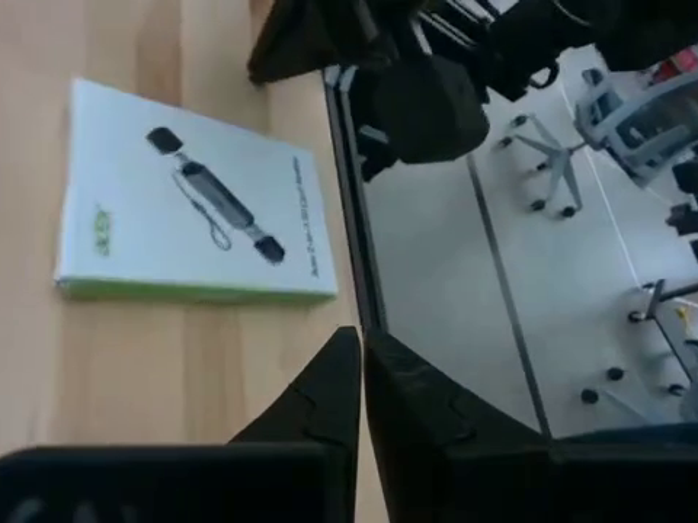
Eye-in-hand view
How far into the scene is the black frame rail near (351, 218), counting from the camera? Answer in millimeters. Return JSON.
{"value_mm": 274}
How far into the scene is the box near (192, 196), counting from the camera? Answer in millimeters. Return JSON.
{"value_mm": 192}
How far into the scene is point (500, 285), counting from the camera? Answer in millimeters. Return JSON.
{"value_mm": 2105}
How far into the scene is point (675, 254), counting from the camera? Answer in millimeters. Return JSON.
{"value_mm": 3184}
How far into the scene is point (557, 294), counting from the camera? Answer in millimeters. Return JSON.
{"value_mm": 2411}
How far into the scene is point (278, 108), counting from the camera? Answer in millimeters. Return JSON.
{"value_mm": 272}
